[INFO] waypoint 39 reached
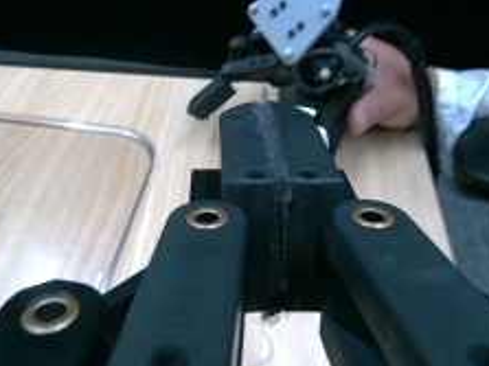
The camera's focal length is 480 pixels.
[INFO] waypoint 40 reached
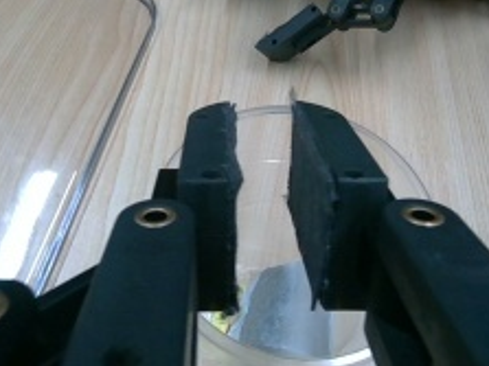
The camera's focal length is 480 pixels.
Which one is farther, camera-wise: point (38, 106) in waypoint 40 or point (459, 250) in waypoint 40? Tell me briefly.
Point (38, 106) in waypoint 40.
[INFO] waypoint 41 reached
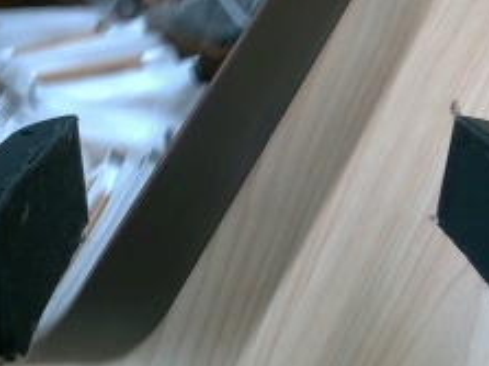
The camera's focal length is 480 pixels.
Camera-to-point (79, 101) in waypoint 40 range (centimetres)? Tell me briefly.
Close to 25.9 cm.
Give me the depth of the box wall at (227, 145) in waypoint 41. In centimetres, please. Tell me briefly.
It's about 16.8 cm away.
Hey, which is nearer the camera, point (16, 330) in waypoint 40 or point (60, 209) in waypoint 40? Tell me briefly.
Point (16, 330) in waypoint 40 sits closer.
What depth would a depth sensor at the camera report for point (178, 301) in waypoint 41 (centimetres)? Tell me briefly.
Depth: 18.8 cm.
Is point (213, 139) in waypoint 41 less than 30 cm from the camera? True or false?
true
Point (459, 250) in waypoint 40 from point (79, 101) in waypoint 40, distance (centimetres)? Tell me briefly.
The distance is about 23.1 cm.
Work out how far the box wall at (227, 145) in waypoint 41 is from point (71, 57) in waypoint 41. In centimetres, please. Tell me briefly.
Roughly 6.7 cm.
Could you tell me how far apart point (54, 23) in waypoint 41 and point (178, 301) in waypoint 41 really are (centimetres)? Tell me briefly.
Around 12.0 cm.
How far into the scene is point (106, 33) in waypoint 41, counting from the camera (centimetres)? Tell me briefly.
The camera is 17.2 cm from point (106, 33) in waypoint 41.
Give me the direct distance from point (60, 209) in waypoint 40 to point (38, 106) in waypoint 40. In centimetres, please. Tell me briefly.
Roughly 6.9 cm in a straight line.
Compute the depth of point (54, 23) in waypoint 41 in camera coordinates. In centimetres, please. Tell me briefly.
18.1 cm.
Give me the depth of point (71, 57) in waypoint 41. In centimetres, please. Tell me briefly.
It's about 17.3 cm away.
